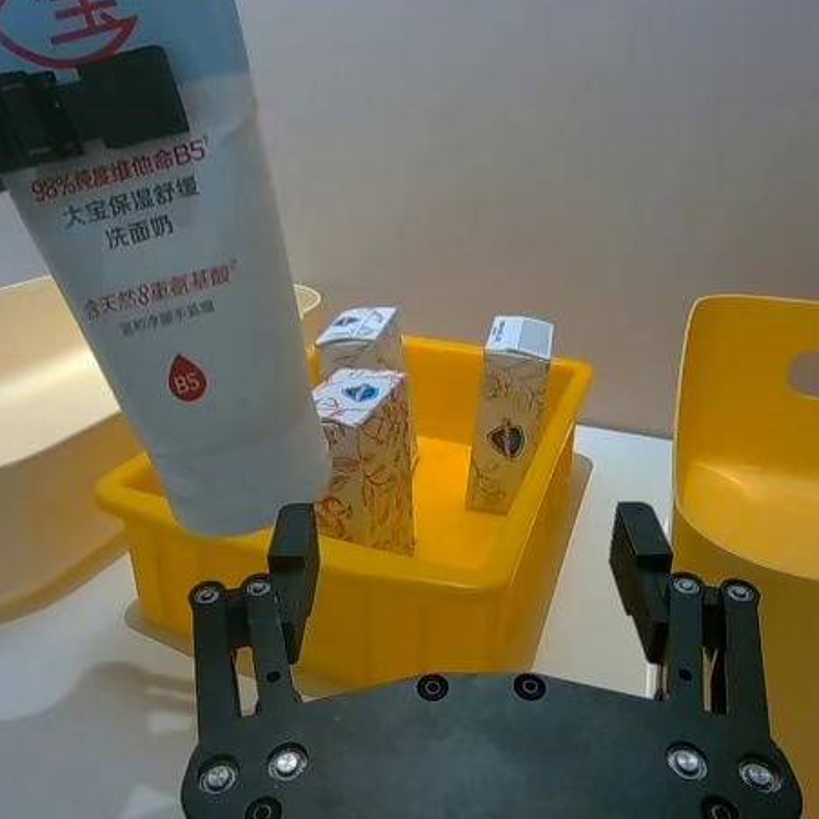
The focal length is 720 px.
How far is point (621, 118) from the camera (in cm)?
45.3
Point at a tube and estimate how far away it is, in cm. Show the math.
Pixel: (158, 236)
Endpoints: (43, 253), (260, 143)
Span in the image = √((260 − 43)² + (253 − 143)²) = 243 px
Physical span ≈ 5.7 cm
Depth = focal length × physical span / span in the image = 720 × 5.7 / 243 = 16.9 cm
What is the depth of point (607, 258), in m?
0.487
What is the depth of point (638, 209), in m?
0.469
